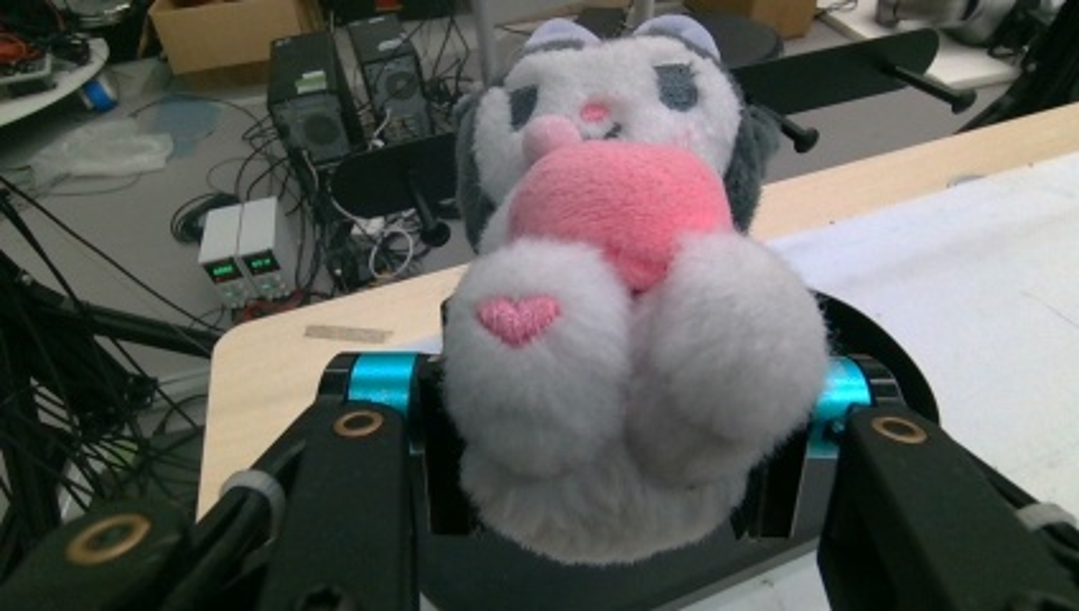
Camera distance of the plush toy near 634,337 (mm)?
59 mm

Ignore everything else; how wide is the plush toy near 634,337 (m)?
0.039 m

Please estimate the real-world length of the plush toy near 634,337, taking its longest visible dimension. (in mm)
71 mm

